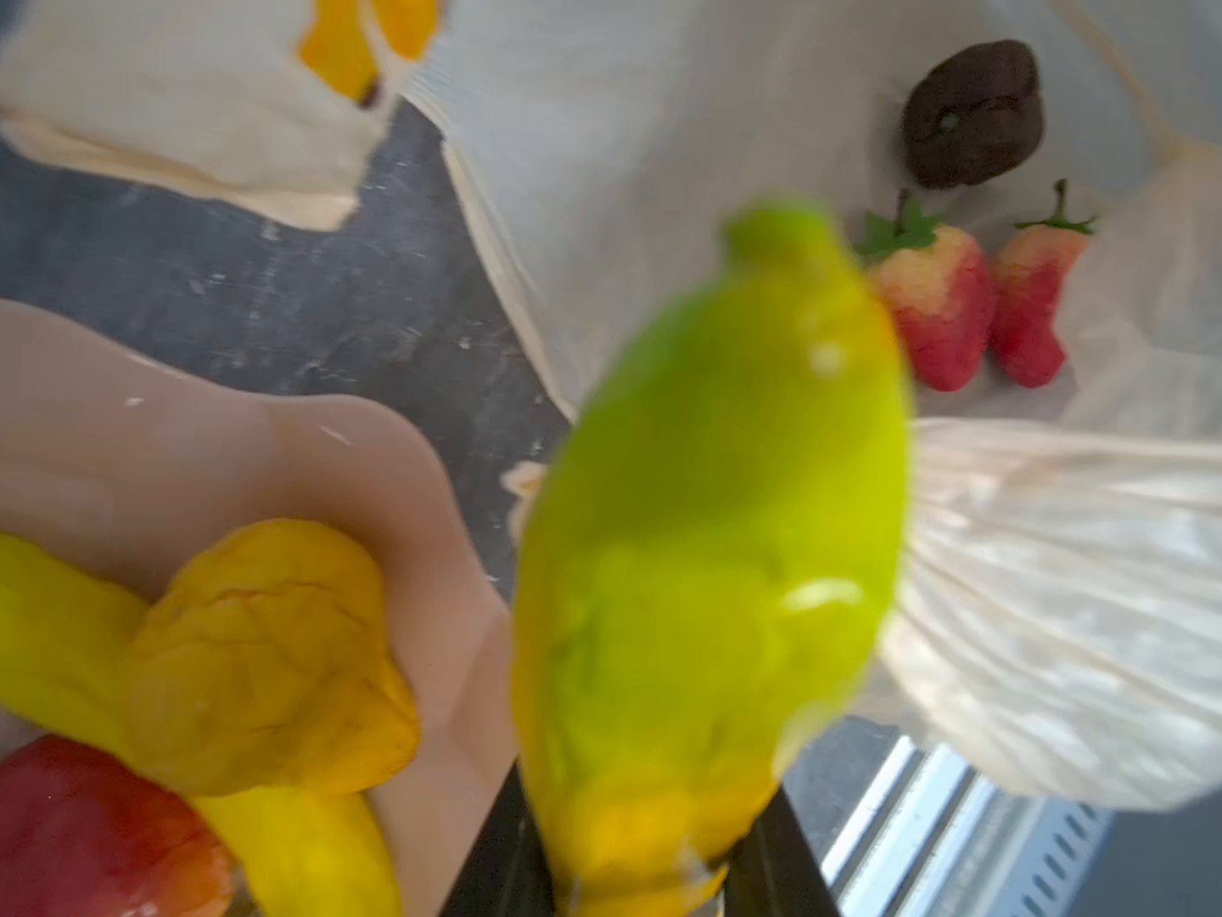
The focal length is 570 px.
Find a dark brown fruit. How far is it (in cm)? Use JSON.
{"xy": [971, 124], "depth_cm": 26.1}
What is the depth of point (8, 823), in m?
0.154
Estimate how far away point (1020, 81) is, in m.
0.253
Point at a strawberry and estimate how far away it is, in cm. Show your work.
Position in the image: (931, 276)
Edge pixels: (898, 213), (977, 368)
Size in pixels = √((977 - 898)² + (368 - 213)²) = 174 px
True size ≈ 7.7 cm
Distance = focal length × true size / size in pixels = 570 × 7.7 / 174 = 25.2 cm
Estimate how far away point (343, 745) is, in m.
0.156
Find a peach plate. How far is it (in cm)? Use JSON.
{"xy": [3, 421], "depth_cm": 14.6}
